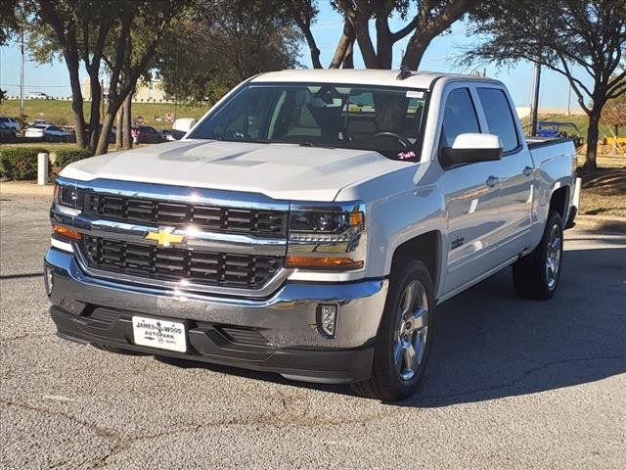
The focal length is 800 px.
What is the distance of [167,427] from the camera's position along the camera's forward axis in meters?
4.17

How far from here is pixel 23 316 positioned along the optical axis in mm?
6312

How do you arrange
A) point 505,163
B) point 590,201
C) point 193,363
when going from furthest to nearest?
point 590,201 > point 505,163 > point 193,363

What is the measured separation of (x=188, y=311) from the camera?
4094 mm

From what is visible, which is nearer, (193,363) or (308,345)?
(308,345)

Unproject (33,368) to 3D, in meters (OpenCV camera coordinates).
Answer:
(-1.76, 0.84, 5.05)

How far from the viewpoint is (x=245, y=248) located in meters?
4.01

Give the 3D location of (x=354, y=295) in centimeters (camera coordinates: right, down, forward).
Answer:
(21, 30, 401)

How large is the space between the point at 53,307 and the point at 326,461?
6.12 ft

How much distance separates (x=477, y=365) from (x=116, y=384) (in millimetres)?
2429

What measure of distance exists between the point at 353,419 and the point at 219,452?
860mm

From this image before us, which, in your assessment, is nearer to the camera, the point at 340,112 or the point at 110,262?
the point at 110,262

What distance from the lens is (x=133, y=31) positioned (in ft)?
107

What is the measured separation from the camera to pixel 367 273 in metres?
4.09

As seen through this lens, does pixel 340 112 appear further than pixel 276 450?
Yes

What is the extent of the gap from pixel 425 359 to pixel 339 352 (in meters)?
1.00

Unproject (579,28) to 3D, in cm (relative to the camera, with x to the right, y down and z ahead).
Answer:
(773, -597, 2319)

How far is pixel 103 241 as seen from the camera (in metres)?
4.36

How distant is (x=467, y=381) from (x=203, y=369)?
169 centimetres

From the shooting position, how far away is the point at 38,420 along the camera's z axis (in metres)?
4.20

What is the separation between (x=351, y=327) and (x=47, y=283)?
1.85m

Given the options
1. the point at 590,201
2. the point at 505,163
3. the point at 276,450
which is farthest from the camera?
the point at 590,201

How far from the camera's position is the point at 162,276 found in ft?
13.8
